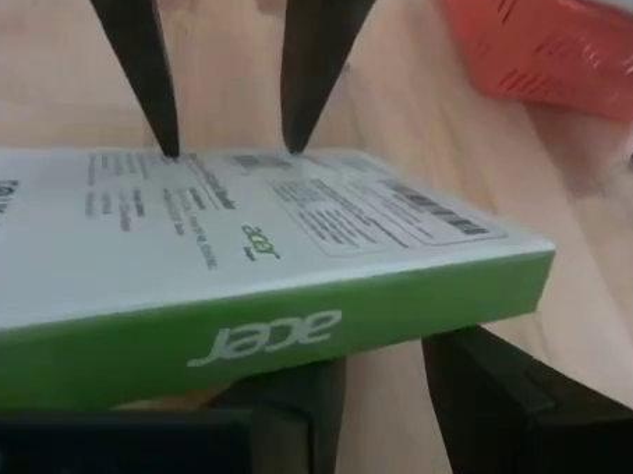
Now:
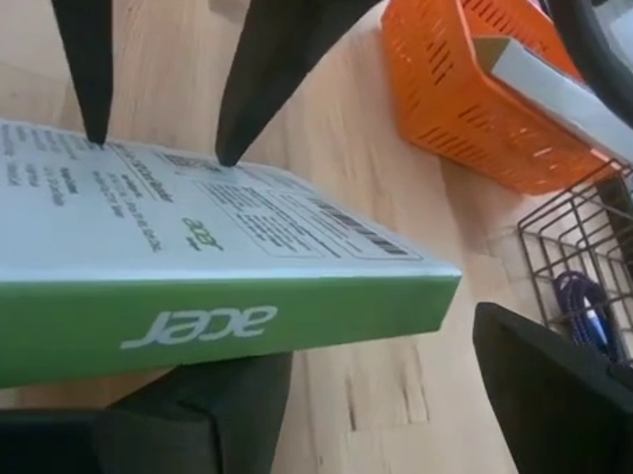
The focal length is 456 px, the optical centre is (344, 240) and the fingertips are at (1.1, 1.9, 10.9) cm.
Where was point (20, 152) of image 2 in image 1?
[100, 181]
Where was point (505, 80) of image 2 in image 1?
out of view
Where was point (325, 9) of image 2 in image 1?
out of view
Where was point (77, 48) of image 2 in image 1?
[131, 65]
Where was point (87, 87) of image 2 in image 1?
[150, 103]
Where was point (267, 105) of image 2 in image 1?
[324, 81]
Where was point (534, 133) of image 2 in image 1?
[631, 47]
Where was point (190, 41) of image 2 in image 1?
[245, 46]
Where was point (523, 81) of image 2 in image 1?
out of view
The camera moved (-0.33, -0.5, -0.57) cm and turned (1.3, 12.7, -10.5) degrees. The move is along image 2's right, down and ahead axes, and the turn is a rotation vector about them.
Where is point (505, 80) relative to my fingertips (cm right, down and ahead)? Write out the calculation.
In image 1: out of view, so can't triangulate
Estimated depth ≈ 18.6 cm
Right of the camera = (x - centre x) · depth / focal length = (505 - 344) · 18.6 / 456 = 6.6 cm
Down from the camera = (y - centre y) · depth / focal length = (80 - 240) · 18.6 / 456 = -6.5 cm
From the fingertips = (right, down, depth) - fingertips = (6.6, -6.5, 18.6) - (1.1, 1.9, 10.9) = (5.5, -8.4, 7.7) cm
Between the fingers? no
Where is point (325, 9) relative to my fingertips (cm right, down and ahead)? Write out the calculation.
In image 1: out of view, so can't triangulate
Estimated depth ≈ 10.4 cm
Right of the camera = (x - centre x) · depth / focal length = (325 - 344) · 10.4 / 456 = -0.4 cm
Down from the camera = (y - centre y) · depth / focal length = (9 - 240) · 10.4 / 456 = -5.3 cm
From the fingertips = (right, down, depth) - fingertips = (-0.4, -5.3, 10.4) - (1.1, 1.9, 10.9) = (-1.5, -7.2, -0.5) cm
Between the fingers? no
